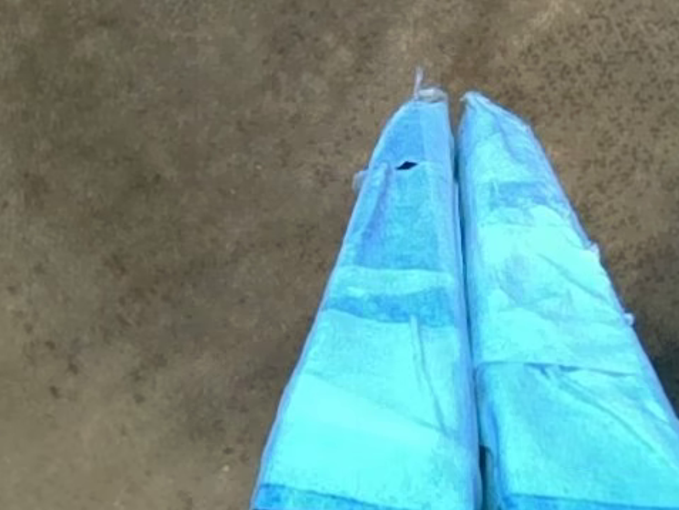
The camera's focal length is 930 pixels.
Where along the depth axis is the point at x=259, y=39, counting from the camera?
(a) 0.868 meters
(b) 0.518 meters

(b) 0.518 meters

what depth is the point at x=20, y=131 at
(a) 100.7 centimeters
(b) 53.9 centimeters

(b) 53.9 centimeters

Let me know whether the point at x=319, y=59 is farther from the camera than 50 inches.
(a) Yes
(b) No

(b) No

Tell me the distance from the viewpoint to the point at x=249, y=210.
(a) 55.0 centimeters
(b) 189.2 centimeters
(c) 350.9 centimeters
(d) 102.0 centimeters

(a) 55.0 centimeters

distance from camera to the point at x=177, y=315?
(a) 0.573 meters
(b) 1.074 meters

(a) 0.573 meters

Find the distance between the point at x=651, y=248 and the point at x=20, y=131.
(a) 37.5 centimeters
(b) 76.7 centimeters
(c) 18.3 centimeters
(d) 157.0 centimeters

(a) 37.5 centimeters

